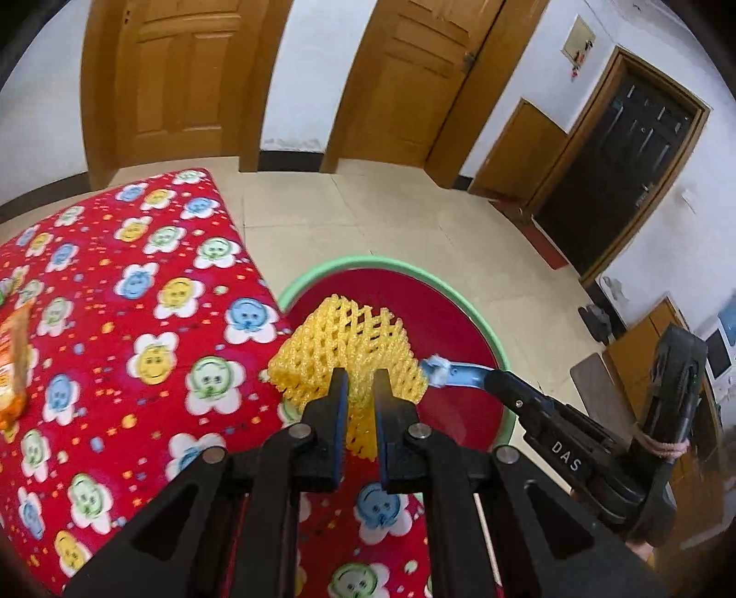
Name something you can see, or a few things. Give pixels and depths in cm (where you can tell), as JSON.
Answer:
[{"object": "orange snack wrapper", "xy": [14, 368]}, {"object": "red flower-print cloth", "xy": [138, 322], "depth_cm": 14.9}, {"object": "yellow foam fruit net", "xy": [350, 357]}]

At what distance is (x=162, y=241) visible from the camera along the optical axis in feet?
0.646

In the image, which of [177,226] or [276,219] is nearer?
[177,226]

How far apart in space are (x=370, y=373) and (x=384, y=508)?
0.281 feet

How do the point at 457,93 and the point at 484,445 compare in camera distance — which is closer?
the point at 484,445

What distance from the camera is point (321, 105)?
1.115 metres

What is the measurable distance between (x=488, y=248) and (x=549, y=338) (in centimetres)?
62.4

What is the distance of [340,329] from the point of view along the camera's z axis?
12.9 cm

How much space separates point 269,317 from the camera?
0.187m

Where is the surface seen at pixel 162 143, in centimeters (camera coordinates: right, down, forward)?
(-109.8, -87.2, 105.3)

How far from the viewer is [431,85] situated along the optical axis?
1372 millimetres

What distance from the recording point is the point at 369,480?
0.455 ft

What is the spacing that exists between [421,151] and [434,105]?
37.7cm

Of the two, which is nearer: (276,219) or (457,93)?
(276,219)

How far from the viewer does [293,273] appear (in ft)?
3.175

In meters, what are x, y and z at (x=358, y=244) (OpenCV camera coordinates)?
(-0.029, -0.253, 1.169)

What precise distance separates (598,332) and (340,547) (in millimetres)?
1989

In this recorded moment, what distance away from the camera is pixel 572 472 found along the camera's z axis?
8.9 centimetres
